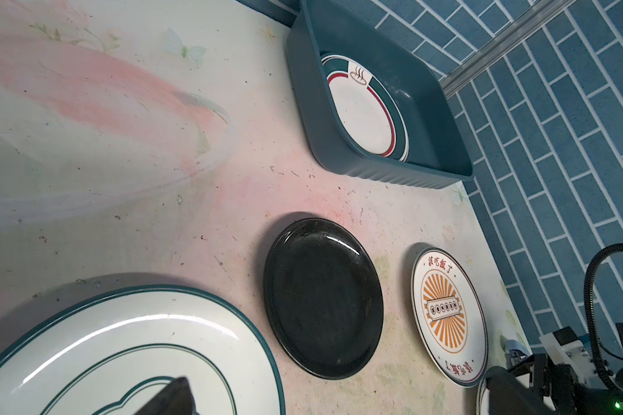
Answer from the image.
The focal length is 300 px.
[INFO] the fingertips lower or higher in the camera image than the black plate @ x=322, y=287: Lower
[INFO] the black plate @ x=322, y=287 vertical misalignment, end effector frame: Down by 12.1 centimeters
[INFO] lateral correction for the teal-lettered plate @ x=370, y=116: Right
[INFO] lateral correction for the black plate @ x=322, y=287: Left
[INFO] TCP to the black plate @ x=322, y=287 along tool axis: 19.0 centimeters
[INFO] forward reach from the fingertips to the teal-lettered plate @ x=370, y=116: 43.6 centimeters
